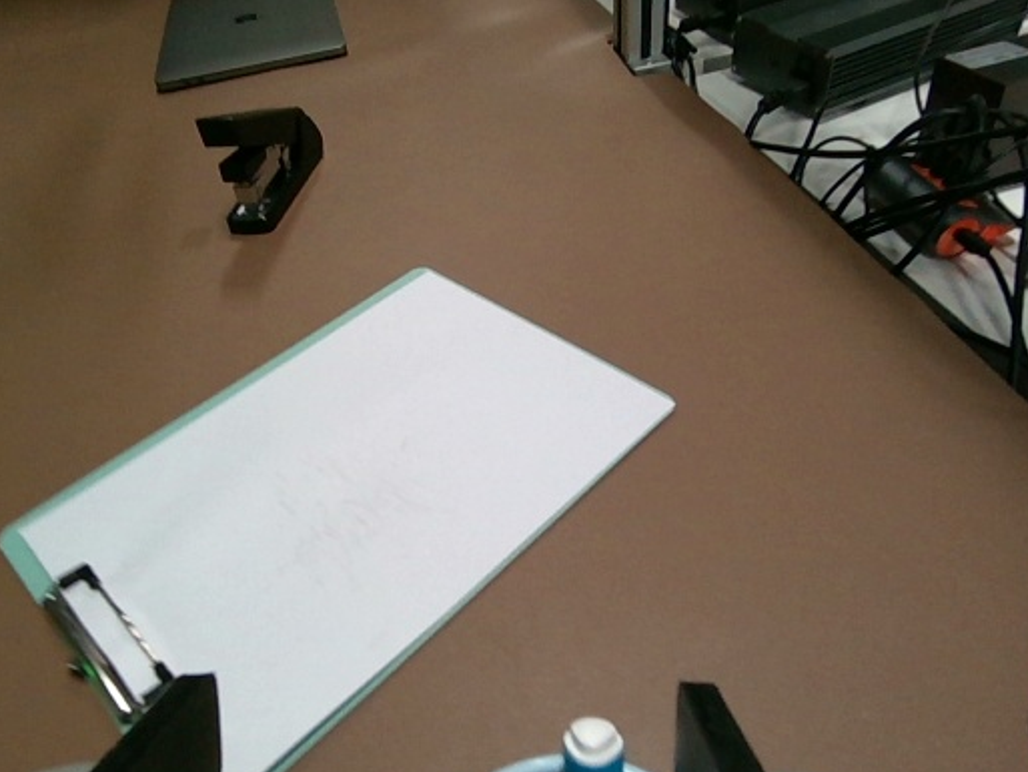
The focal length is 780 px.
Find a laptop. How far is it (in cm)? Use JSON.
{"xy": [271, 23], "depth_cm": 92.9}
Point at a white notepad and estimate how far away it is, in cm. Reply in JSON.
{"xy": [289, 538], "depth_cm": 39.4}
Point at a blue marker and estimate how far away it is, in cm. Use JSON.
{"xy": [592, 742], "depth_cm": 19.2}
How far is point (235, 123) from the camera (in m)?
0.56
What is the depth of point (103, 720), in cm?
33.7
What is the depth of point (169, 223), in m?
0.64
